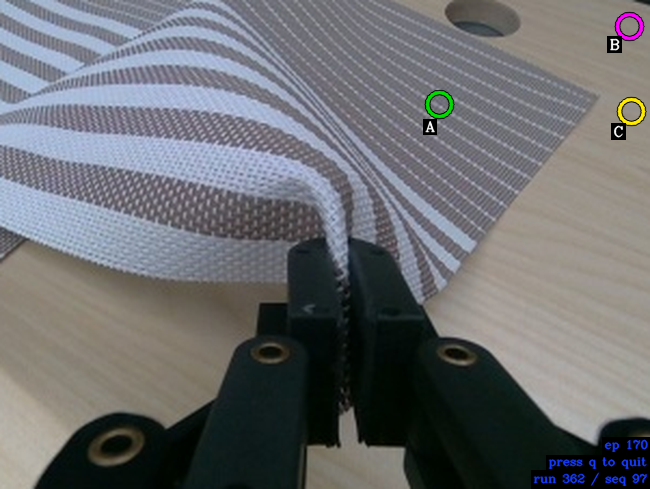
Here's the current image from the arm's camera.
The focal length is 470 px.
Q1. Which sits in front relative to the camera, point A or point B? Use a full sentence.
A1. Of point A and point B, the shallower in depth is point A.

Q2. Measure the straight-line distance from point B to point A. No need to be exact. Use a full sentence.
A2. distance from point B to point A is roughly 17 cm

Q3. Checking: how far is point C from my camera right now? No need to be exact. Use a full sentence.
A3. In camera coordinates, point C has a depth of 28 cm.

